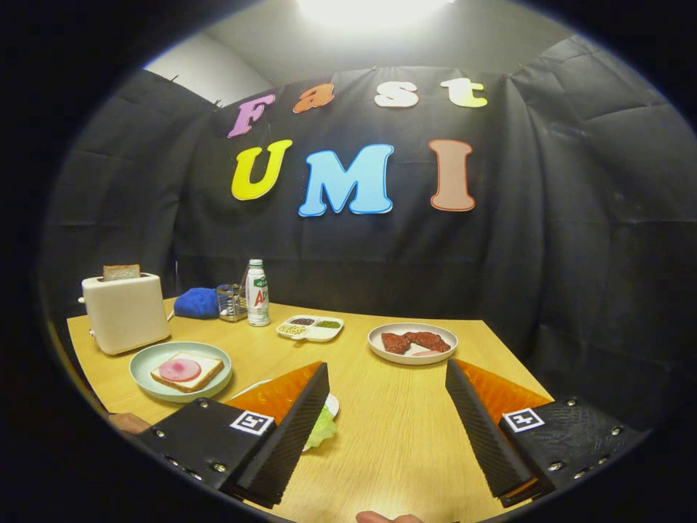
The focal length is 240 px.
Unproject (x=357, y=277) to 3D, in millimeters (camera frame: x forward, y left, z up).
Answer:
(652, -24, -51)

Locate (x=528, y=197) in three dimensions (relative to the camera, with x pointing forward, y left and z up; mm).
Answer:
(472, -463, 205)

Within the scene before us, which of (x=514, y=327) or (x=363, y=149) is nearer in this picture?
(x=514, y=327)

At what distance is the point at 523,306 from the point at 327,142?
784 mm

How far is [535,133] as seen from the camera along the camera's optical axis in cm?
39.6

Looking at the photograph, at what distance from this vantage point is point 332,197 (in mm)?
660

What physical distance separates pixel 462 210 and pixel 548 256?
284 mm

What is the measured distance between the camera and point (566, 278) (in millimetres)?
410

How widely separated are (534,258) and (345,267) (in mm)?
513

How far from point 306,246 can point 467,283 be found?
47.0 centimetres

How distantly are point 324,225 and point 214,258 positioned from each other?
0.516 metres

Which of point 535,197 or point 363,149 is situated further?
point 363,149

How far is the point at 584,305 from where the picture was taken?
363mm

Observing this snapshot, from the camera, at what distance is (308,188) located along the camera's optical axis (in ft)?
2.243

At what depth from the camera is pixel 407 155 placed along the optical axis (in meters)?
0.582

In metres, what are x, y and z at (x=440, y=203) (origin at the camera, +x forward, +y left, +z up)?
(0.563, -0.231, 0.176)

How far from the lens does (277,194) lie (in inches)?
28.54

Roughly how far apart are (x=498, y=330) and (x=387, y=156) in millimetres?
631

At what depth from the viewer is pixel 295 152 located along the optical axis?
27.44 inches

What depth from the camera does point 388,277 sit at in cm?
62.8
